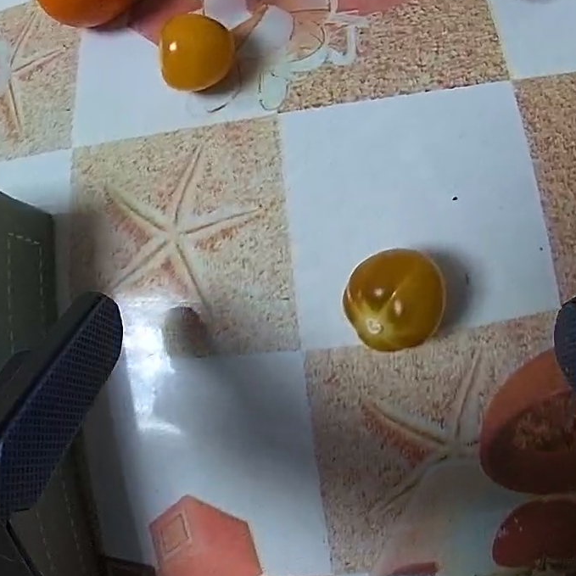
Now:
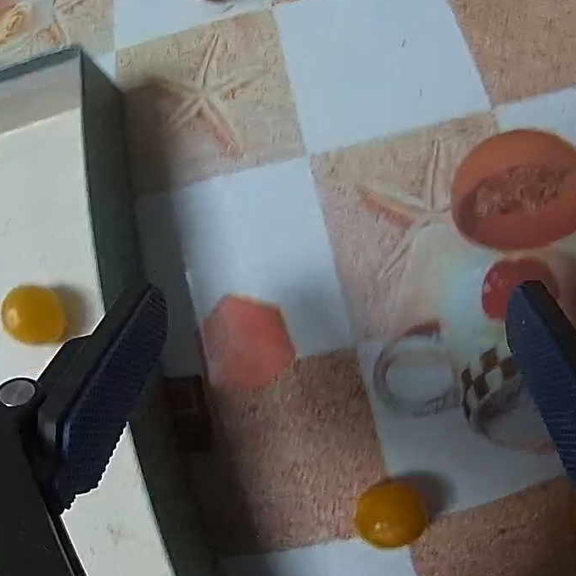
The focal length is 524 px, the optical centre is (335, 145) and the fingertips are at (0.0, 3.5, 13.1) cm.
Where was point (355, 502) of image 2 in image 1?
out of view
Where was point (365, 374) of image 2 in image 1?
out of view
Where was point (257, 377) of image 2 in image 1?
out of view
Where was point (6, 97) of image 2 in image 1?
out of view
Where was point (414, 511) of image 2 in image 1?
out of view
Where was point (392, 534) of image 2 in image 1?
out of view
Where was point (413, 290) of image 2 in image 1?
[412, 529]
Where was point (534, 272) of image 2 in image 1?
[563, 517]
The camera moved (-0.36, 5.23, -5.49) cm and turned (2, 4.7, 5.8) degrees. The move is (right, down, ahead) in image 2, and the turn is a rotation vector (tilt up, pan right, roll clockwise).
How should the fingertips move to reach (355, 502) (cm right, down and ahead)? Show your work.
Match in image 1: out of view, so can't triangulate
Depth by eye ≈ 13.4 cm
Right of the camera ≈ 0.6 cm
Down from the camera ≈ 10.9 cm
From the fingertips = (right, down, depth) - fingertips = (0.6, 10.9, 13.4) - (0.0, 3.5, 13.1) = (0.6, 7.4, 0.3) cm
Would the fingertips close on that exact spot? no
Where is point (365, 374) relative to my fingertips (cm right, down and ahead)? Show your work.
Match in image 1: out of view, so can't triangulate
Depth by eye ≈ 14.9 cm
Right of the camera ≈ 0.9 cm
Down from the camera ≈ 7.0 cm
From the fingertips = (right, down, depth) - fingertips = (0.9, 7.0, 14.9) - (0.0, 3.5, 13.1) = (0.9, 3.5, 1.8) cm
Would the fingertips close on that exact spot? no
